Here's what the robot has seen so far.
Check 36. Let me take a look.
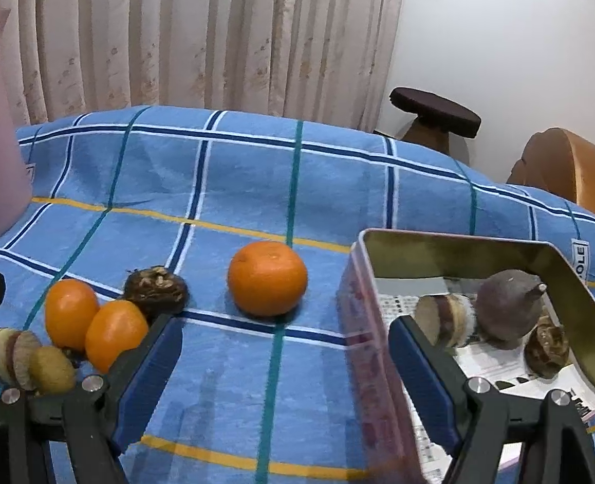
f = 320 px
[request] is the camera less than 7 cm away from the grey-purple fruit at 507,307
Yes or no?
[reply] no
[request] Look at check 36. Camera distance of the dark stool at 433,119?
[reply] 165.9 cm
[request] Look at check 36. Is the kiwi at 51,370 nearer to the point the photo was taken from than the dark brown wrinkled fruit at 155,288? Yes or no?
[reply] yes
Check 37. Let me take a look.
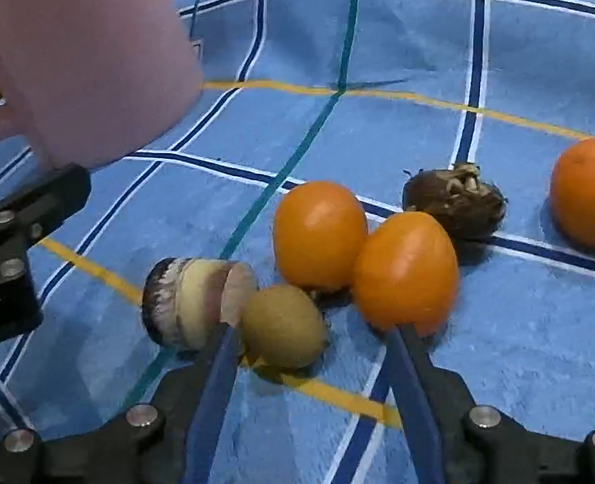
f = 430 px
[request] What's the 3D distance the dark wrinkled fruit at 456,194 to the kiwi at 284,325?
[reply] 7.3 cm
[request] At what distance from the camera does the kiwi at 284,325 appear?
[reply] 12.9 cm
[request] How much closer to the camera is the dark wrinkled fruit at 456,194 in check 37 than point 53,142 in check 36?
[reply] 11.1 cm
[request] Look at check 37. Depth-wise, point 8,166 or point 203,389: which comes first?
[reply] point 203,389
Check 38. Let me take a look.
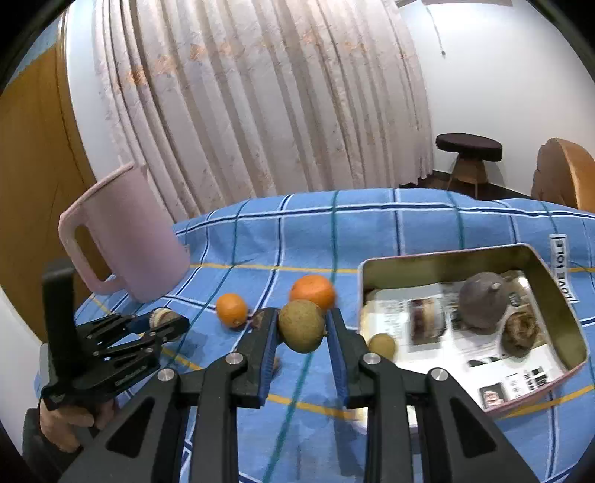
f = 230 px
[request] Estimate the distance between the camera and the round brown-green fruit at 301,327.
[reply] 10.8 cm
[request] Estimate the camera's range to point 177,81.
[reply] 62.5 cm
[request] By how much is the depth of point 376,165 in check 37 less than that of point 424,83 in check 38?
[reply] 129.9 cm
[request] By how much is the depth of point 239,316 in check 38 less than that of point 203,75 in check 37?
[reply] 6.7 cm
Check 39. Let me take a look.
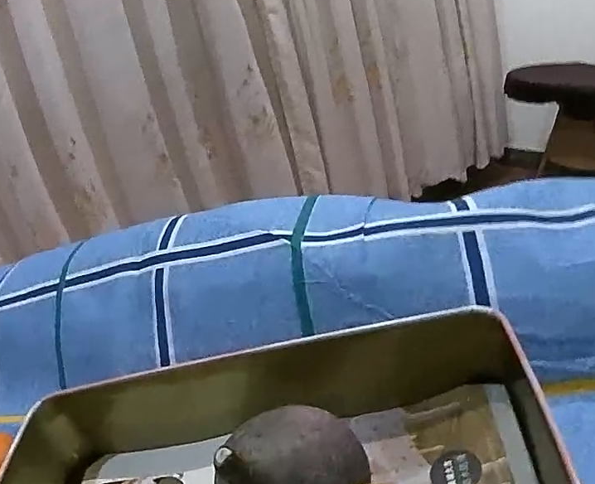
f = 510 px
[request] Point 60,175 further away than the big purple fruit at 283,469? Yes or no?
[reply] yes
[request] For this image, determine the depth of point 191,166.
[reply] 126.7 cm
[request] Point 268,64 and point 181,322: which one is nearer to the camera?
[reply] point 181,322
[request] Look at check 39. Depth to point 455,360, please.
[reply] 18.1 cm
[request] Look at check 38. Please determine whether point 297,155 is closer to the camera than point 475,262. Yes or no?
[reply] no
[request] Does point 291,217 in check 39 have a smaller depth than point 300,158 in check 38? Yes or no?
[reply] yes
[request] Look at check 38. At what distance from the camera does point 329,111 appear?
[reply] 106.1 cm
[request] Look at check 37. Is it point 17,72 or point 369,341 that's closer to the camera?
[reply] point 369,341
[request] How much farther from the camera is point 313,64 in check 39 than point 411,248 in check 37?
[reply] 131.7 cm
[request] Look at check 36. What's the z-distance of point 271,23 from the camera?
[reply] 100.4 cm
